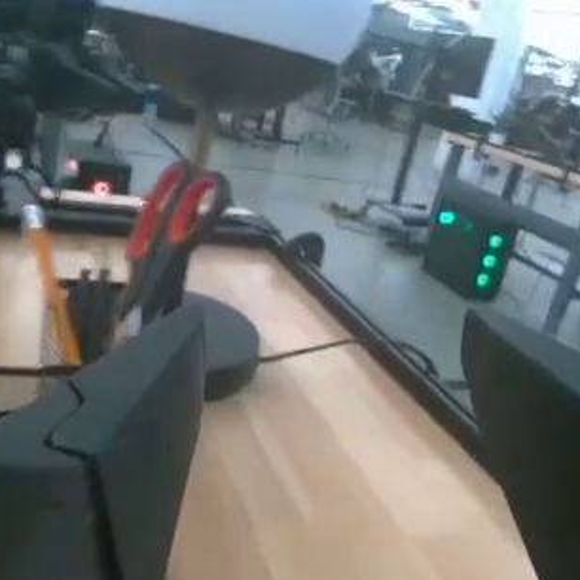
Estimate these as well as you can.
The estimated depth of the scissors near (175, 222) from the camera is 347mm.
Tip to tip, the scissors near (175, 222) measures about 98mm.
